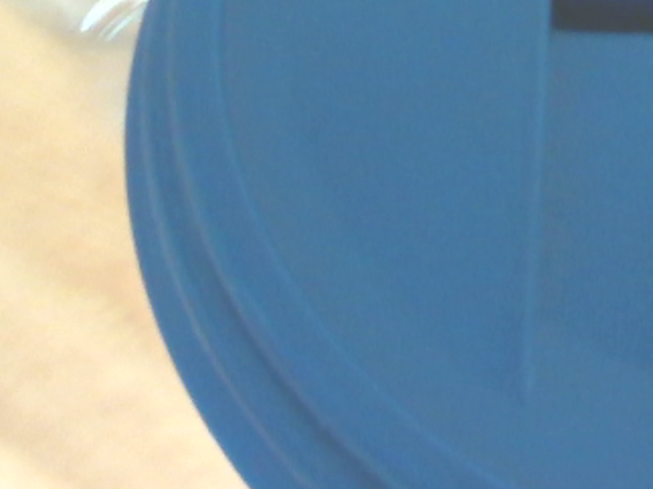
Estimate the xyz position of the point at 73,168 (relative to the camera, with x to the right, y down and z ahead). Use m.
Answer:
(-0.086, -0.026, 0.428)

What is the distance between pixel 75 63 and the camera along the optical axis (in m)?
0.433

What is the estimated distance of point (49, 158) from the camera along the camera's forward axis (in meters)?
0.428

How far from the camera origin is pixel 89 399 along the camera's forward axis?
0.419 meters

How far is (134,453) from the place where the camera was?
419 millimetres

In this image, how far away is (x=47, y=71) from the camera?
432 millimetres

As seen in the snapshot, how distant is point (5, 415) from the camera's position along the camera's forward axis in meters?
0.417

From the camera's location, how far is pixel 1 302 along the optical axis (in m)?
0.421

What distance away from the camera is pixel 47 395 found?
0.419m

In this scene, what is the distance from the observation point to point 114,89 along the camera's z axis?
43.3cm
